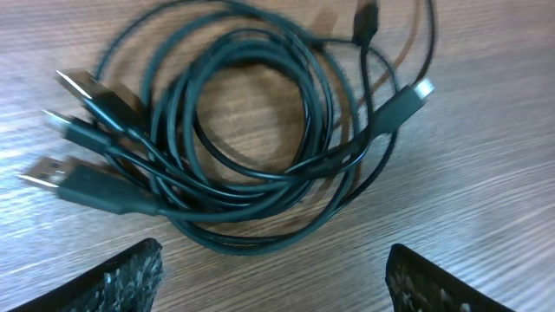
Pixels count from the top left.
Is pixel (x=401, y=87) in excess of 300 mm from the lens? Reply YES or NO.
NO.
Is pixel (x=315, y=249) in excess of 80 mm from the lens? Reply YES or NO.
YES.
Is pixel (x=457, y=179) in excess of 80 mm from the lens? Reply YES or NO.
YES.
